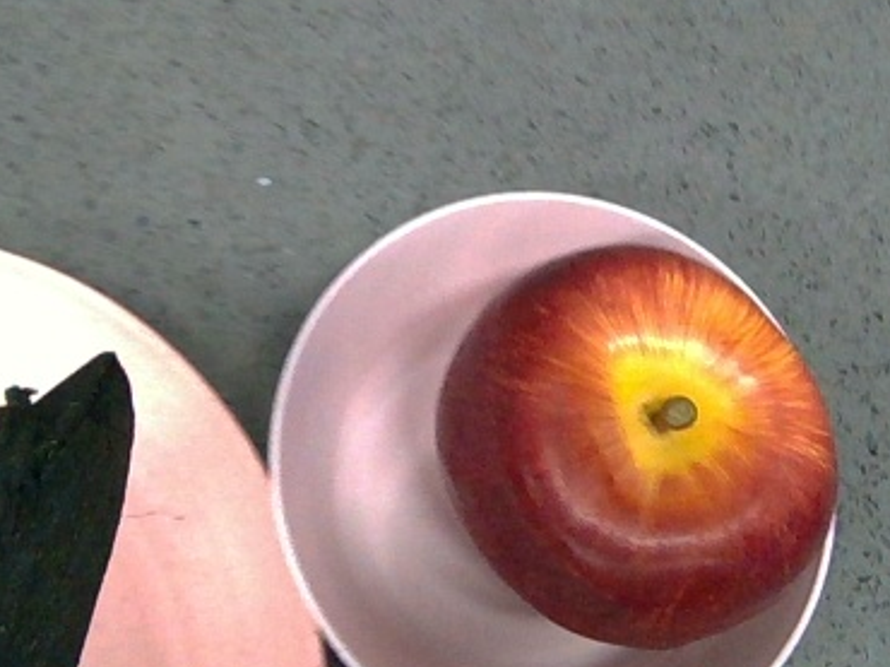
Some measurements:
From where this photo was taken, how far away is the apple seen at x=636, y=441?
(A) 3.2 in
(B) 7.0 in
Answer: B
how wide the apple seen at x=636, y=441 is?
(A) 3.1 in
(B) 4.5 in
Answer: A
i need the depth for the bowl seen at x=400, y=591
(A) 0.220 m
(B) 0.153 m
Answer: A
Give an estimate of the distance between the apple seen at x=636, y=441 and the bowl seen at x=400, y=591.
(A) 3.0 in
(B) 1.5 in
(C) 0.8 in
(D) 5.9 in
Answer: A
